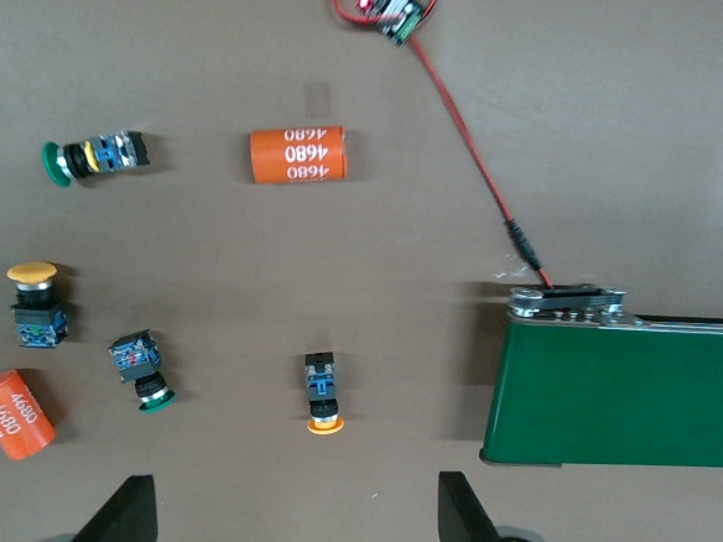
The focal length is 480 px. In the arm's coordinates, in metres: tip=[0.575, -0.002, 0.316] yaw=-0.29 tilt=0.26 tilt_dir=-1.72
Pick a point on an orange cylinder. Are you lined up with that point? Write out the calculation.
Orange cylinder: pixel (3, 401)
Spot straight below the gripper: (306, 253)
Error right in the picture ≈ -0.302 m
Error up in the picture ≈ -0.128 m
Picture right, in the arm's axes = (cos(yaw), sin(yaw)) = (cos(-0.29), sin(-0.29)) = (0.958, -0.286)
Picture up, in the arm's axes = (-sin(yaw), cos(yaw)) = (0.286, 0.958)
Move = error right * picture right + error up * picture up = -0.302 * (0.958, -0.286) + (-0.128) * (0.286, 0.958) = (-0.326, -0.036) m
New position = tip + move = (0.575, -0.002) + (-0.326, -0.036) = (0.249, -0.038) m
Length of the move = sqrt((-0.326)^2 + (-0.036)^2) = 0.328 m
Lined up (within 0.02 m)? 0.328 >= 0.02, so no
